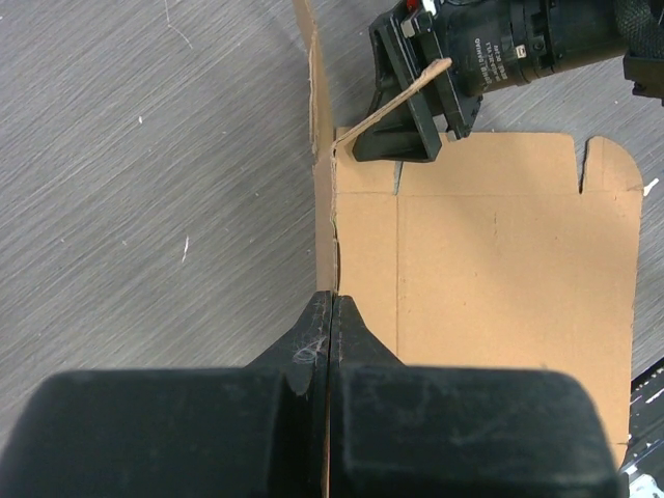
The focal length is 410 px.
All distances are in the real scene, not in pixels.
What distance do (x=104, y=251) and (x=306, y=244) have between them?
0.186 metres

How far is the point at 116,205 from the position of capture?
37.0 cm

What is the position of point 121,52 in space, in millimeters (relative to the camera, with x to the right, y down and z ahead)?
(-188, -177, 360)

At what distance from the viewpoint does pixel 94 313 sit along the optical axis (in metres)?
0.376

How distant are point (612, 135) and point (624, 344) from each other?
0.208 meters

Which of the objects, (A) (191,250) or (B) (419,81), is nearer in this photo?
(B) (419,81)

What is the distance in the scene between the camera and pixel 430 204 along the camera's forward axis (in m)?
0.384

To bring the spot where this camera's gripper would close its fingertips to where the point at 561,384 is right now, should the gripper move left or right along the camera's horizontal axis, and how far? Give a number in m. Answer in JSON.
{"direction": "right", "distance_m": 0.022}

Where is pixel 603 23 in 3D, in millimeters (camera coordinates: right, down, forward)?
(141, -118, 210)

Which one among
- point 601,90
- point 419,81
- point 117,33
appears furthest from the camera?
point 601,90

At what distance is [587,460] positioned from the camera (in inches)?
1.20

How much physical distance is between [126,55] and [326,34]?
0.181 metres

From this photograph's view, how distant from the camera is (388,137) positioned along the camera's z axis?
1.026 ft

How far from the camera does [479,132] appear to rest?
15.02 inches

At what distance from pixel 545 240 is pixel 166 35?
1.311 feet

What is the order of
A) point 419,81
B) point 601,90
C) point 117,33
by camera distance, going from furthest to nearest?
point 601,90
point 117,33
point 419,81

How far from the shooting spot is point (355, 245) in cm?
38.4

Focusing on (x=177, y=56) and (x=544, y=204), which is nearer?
(x=177, y=56)

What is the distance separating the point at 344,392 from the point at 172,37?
0.407 m

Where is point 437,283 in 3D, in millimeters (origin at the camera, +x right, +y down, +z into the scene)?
(101, 32, 391)

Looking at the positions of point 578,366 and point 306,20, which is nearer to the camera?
point 306,20

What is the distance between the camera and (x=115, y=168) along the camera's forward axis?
1.206 feet

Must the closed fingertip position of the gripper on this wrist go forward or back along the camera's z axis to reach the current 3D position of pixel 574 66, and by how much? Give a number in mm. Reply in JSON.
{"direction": "forward", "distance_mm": 86}

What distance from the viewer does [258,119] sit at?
372mm

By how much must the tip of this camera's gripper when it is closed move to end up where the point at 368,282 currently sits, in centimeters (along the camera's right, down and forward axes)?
(3.7, 1.3, 23.7)

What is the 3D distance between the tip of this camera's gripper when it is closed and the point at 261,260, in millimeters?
241

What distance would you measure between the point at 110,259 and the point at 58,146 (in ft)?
0.364
